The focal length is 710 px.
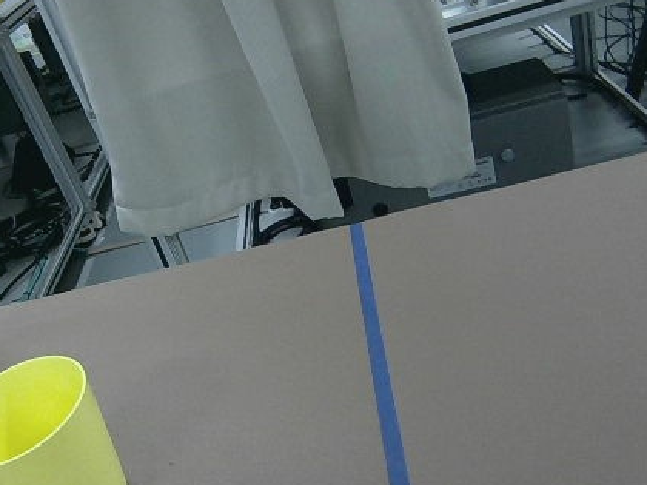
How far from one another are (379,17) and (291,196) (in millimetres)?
324

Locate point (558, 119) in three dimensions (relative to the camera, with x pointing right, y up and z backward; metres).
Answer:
(0.448, 0.237, -1.416)

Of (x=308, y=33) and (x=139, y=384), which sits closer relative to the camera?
(x=139, y=384)

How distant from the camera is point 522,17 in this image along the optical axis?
3.400 feet

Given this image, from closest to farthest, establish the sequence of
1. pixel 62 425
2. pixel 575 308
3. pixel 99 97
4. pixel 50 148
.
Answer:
1. pixel 62 425
2. pixel 575 308
3. pixel 99 97
4. pixel 50 148

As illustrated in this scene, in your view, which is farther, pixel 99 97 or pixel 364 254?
pixel 99 97

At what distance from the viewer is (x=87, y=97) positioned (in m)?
1.117

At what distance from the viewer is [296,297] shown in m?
0.520

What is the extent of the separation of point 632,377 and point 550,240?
0.133 metres

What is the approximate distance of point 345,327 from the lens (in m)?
0.479

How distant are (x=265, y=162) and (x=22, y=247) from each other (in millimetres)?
1458

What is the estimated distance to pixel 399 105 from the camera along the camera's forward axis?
3.530ft

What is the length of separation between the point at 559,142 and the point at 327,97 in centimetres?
54.7

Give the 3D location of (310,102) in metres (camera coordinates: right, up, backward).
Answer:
(-0.022, 0.227, -1.157)

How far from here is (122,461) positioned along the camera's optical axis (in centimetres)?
42.7

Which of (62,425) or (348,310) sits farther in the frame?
(348,310)

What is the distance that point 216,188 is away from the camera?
47.35 inches

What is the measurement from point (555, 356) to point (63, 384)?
272 mm

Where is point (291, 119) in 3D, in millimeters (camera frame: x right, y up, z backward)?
(-47, 182, -1053)

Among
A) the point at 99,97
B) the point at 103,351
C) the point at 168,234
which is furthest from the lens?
the point at 168,234

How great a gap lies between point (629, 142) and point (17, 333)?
175.8 centimetres

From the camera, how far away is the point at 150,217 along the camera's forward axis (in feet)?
3.868

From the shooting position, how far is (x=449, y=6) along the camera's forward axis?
1064mm
